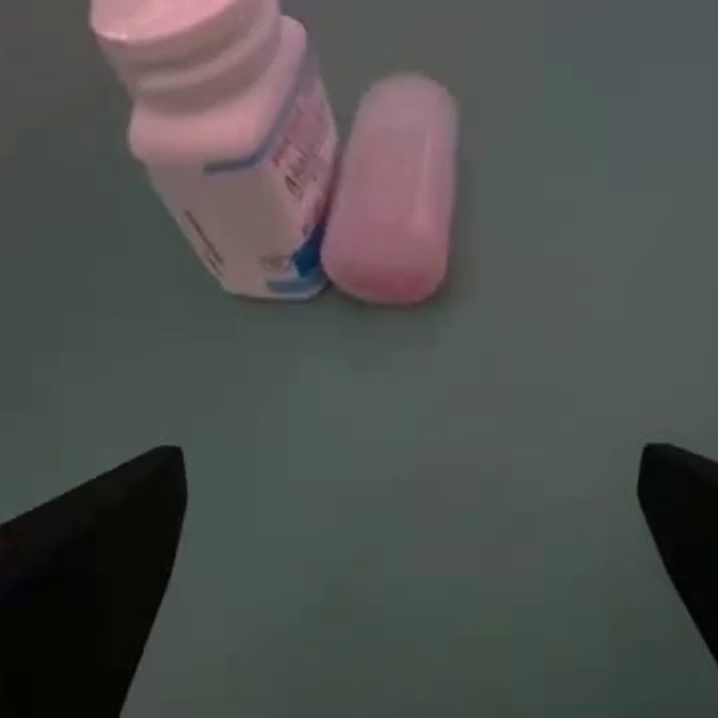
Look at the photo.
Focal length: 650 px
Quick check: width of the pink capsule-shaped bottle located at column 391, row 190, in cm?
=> 3.2 cm
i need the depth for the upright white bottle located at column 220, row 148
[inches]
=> 5.7 in
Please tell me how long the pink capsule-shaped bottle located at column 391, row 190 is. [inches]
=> 2.7 in
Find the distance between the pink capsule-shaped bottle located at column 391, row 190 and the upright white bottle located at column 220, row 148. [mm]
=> 46 mm
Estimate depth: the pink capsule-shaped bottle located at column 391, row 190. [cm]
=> 16.9 cm
